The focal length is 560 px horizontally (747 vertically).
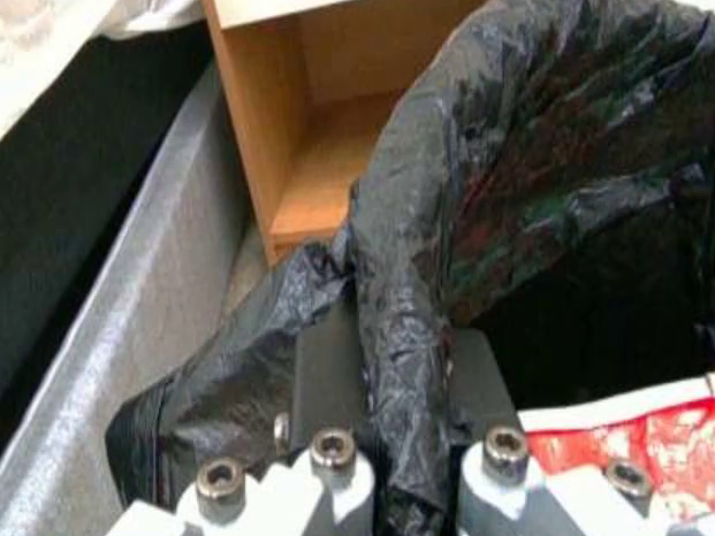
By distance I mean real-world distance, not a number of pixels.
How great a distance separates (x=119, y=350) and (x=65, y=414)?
0.068 meters

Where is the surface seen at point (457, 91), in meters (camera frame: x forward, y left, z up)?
(0.138, -0.024, 0.032)

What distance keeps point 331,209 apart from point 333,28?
0.287 meters

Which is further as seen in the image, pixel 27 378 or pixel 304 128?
pixel 304 128

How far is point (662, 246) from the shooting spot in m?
0.200

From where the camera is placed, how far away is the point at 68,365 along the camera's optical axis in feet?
1.481

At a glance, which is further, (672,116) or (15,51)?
(15,51)

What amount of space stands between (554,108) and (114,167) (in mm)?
504

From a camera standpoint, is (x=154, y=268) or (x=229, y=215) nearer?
(x=154, y=268)

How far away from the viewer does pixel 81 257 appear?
50.3cm

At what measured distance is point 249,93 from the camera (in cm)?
68.8

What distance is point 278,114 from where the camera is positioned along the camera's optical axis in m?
0.796

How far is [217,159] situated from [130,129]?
152mm

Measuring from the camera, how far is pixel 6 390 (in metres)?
0.407

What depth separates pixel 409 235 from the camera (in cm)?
11.6

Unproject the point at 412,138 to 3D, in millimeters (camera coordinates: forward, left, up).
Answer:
(129, -12, 22)

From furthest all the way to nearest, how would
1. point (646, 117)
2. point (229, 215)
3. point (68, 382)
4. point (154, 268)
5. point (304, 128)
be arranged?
1. point (304, 128)
2. point (229, 215)
3. point (154, 268)
4. point (68, 382)
5. point (646, 117)

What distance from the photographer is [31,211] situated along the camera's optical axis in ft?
1.447

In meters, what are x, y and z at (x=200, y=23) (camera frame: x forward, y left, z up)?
(0.794, 0.221, 0.257)

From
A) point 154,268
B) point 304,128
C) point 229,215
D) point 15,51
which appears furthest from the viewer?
point 304,128

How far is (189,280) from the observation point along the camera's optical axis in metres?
0.635

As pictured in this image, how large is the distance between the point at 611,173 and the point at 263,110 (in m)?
0.598

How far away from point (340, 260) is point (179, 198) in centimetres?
53.0
